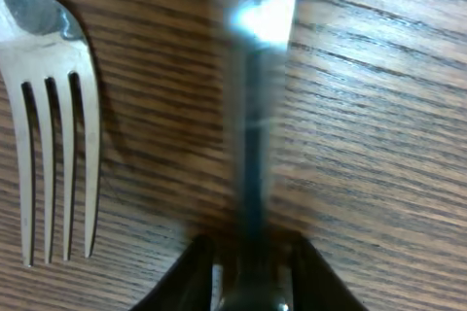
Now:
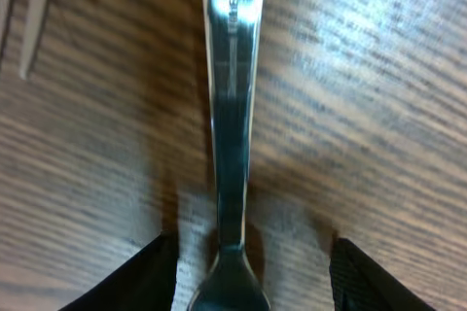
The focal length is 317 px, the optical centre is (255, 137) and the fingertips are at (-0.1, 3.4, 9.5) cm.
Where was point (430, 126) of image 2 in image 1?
[432, 218]
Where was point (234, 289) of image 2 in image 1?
out of view
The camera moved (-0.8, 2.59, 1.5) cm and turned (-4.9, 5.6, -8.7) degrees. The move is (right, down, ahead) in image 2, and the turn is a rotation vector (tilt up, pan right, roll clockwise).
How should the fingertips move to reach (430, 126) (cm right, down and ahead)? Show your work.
In image 1: (432, 218)
Lens distortion: small
Without the rotation = (432, 218) rotated by (4.9, -5.6, 8.7) degrees = (379, 209)
Disparity in y = 209 − 126 = 83 px
Pixels from centre = 209 − 137 = 72 px
Depth = (focal length × move down − pixels from centre × move ahead) / disparity = (317 × 2.59 − 72 × 1.5) / 83 = (821.03 − 108) / 83 = 713.03 / 83 = 8.6 cm
Right of the camera = (x − centre x) × depth / focal length = (430 − 255) × 8.6 / 317 = 4.7 cm
Down from the camera = (y − centre y) × depth / focal length = (126 − 137) × 8.6 / 317 = -0.3 cm
From the fingertips = (right, down, depth) − fingertips = (4.7, -0.3, 8.6) − (-0.1, 3.4, 9.5) = (4.8, -3.7, -0.9) cm
Between the fingers? no
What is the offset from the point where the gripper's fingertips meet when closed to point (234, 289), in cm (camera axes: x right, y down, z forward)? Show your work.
In image 1: out of view, so can't triangulate
Depth ≈ 8.7 cm
Right of the camera = (x − centre x) × depth / focal length = (234 − 255) × 8.7 / 317 = -0.6 cm
Down from the camera = (y − centre y) × depth / focal length = (289 − 137) × 8.7 / 317 = 4.2 cm
From the fingertips = (right, down, depth) − fingertips = (-0.6, 4.2, 8.7) − (-0.1, 3.4, 9.5) = (-0.5, 0.8, -0.8) cm
Between the fingers? yes
